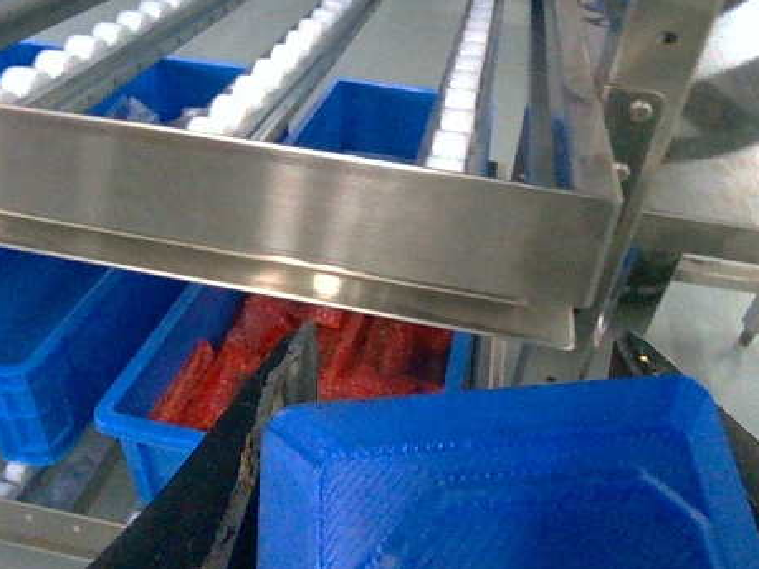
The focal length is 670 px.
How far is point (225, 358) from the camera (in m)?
0.801
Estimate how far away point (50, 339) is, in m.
0.730
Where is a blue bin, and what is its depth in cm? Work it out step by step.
Pixel: (581, 485)
Edge pixels: (260, 484), (741, 484)
Span in the image = 741 - 260 = 481 px
True span ≈ 4.6 cm
Distance = focal length × true span / span in the image = 670 × 4.6 / 481 = 6.4 cm
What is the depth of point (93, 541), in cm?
73.8
